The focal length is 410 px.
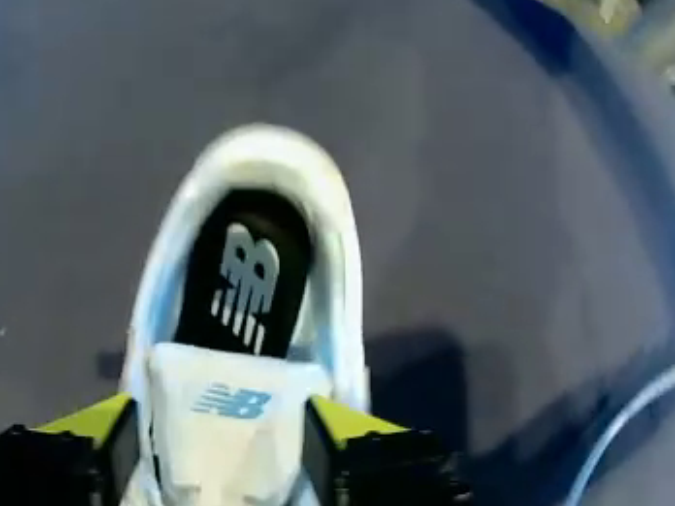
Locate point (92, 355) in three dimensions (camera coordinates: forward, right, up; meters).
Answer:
(0.210, -0.145, -0.065)

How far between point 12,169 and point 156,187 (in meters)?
0.110

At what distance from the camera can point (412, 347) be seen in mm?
252

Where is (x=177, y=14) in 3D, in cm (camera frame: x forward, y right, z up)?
(24.7, -10.6, 17.6)

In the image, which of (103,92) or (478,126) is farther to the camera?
(478,126)

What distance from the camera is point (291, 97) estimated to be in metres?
0.255

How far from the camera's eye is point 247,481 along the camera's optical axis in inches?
4.98

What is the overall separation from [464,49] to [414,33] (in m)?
0.044

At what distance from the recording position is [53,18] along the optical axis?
0.226 m

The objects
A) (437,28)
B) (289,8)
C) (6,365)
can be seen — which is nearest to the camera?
(6,365)

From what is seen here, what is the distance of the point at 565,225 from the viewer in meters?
0.290

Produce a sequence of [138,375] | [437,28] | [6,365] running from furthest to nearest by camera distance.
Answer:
[437,28]
[6,365]
[138,375]

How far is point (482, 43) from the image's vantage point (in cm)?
29.6

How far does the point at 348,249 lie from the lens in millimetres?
154

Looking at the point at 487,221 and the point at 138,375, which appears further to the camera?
the point at 487,221

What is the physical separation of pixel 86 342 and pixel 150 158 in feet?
0.405

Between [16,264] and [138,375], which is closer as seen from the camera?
[138,375]

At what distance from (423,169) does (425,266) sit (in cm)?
6.3

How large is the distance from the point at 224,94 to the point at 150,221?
0.097 meters

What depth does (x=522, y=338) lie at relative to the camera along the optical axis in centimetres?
27.1

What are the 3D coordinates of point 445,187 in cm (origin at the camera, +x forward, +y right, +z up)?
(27.0, 7.4, 4.3)

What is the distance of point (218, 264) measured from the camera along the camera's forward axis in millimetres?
154

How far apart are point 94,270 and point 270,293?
0.135 metres
